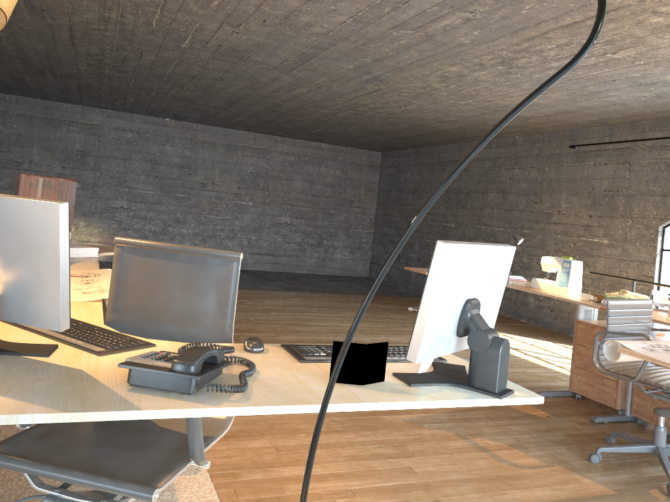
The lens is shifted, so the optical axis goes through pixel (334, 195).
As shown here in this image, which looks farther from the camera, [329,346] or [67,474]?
[329,346]

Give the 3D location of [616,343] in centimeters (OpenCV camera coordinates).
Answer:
(120, 63, 247)

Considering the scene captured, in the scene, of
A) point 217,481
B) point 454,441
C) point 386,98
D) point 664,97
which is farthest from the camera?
point 386,98

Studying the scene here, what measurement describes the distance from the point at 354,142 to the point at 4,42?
620cm

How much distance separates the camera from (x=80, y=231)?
978 cm

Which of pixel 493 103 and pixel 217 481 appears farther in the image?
pixel 493 103

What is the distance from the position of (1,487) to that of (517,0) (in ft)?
11.3

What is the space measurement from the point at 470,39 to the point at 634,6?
115 cm

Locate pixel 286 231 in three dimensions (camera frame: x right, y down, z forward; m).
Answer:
(-0.93, 0.70, 11.21)

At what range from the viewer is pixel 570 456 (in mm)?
3090

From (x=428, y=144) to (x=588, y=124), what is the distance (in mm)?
3448

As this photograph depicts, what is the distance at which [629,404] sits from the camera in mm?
3814

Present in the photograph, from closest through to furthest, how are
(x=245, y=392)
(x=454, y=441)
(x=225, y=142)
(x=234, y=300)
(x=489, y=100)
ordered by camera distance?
(x=245, y=392) → (x=234, y=300) → (x=454, y=441) → (x=489, y=100) → (x=225, y=142)

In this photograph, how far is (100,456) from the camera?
1.49 metres

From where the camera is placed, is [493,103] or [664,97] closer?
[664,97]

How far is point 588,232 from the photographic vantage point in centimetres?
680

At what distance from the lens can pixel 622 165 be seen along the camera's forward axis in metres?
6.47

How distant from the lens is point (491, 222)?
8.47 m

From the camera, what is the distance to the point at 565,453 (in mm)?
3130

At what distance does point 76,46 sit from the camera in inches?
221

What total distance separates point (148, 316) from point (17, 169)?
888 centimetres

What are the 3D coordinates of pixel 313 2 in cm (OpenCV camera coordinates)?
(-14, -126, 376)

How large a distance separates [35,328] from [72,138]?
8911 mm
